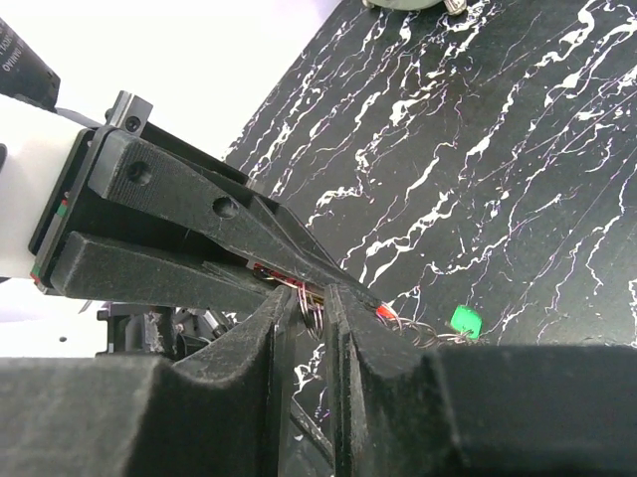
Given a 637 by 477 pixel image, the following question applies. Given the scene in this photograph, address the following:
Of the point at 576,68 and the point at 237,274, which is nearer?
the point at 237,274

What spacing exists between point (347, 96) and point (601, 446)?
22.96 inches

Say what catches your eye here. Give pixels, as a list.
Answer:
- keyring [317, 316]

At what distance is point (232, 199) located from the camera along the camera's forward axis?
0.150 m

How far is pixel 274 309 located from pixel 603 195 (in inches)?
14.21

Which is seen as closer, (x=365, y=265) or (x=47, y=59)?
(x=365, y=265)

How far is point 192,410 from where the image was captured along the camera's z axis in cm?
4.7

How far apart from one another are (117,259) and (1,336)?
314 mm

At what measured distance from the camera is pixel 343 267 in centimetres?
45.5

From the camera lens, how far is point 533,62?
43.6 cm

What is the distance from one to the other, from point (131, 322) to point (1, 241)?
287 millimetres

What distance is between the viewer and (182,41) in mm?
572

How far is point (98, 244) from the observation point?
0.423 feet

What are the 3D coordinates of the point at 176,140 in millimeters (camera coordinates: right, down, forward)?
(-61, -43, 167)

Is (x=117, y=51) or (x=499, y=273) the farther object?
(x=117, y=51)

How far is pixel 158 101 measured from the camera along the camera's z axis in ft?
1.951

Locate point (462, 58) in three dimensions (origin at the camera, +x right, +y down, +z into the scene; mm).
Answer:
(180, -232, 489)

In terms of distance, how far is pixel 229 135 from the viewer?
67.7cm
